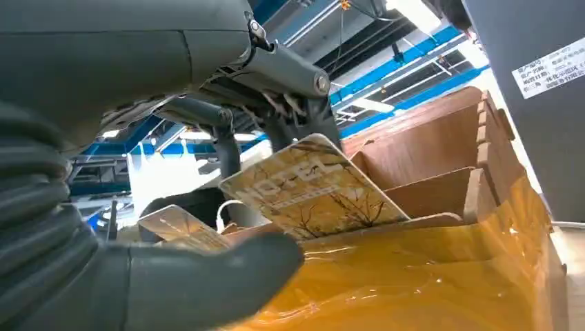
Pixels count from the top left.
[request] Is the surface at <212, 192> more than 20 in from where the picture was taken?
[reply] Yes.
